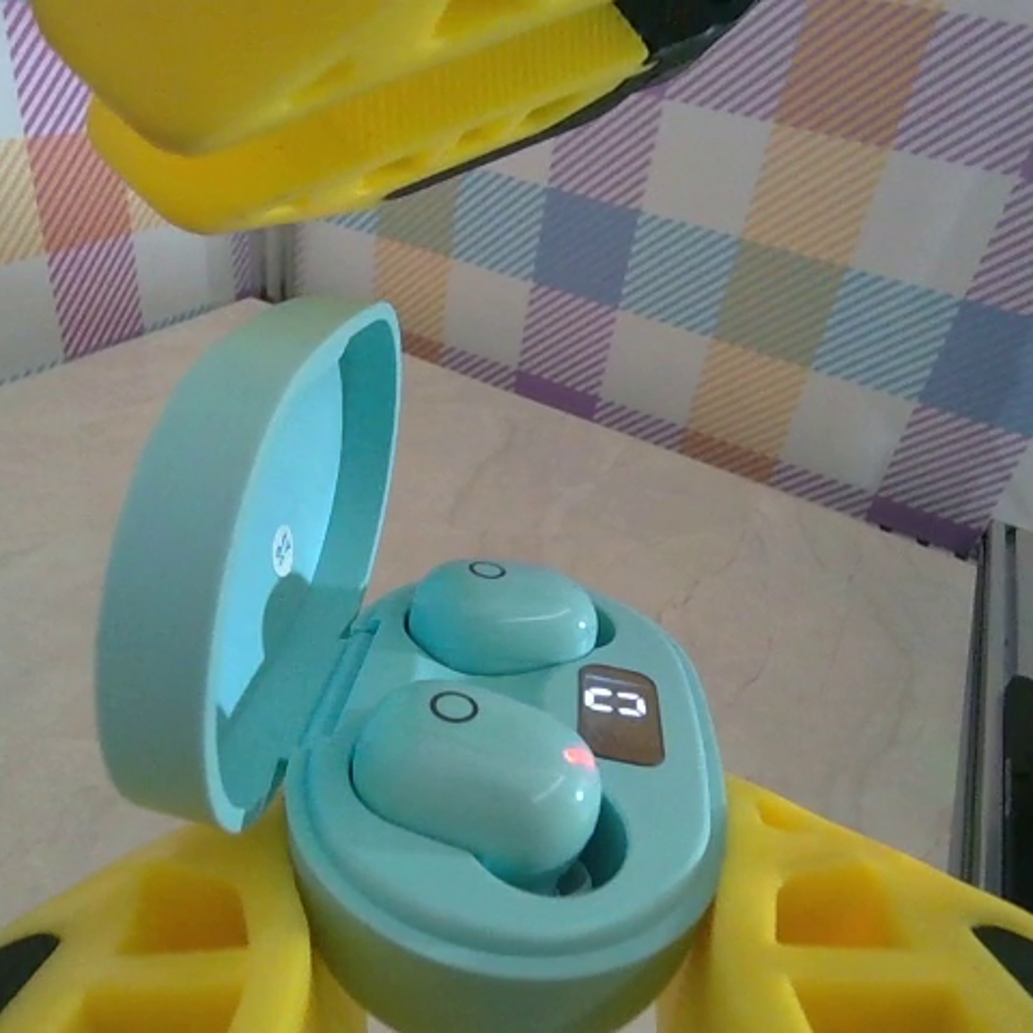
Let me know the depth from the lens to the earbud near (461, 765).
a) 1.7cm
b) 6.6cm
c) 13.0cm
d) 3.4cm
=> b
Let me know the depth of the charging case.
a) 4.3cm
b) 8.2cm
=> b
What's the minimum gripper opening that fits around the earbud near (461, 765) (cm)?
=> 1.3cm
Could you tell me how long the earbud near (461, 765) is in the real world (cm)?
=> 2.1cm
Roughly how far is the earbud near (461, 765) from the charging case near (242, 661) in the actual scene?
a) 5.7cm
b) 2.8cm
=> b
